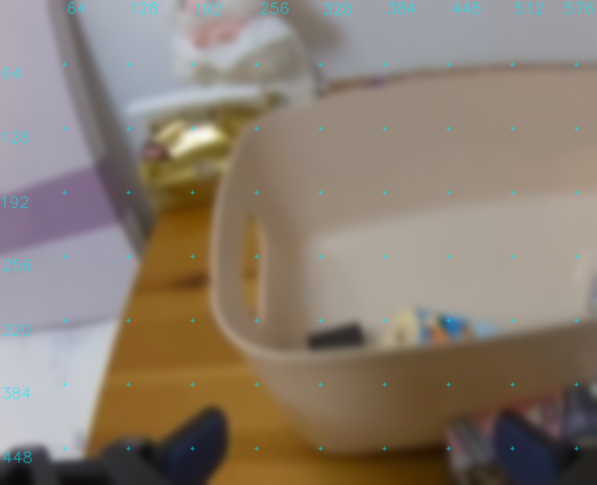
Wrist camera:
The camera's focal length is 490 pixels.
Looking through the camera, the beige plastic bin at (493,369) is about 16.9 centimetres away.
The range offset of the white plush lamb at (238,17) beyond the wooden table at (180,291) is 7.4 centimetres.
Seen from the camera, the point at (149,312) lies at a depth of 37.8 centimetres.
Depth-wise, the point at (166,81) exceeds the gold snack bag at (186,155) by 18.0 centimetres.
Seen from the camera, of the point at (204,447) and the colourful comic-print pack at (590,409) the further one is the colourful comic-print pack at (590,409).
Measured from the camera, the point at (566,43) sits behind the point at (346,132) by 21.4 centimetres.
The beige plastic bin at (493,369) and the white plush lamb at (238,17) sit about 42.7 centimetres from each other.
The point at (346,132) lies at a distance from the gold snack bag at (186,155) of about 17.8 centimetres.
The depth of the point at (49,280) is 70.3 centimetres.
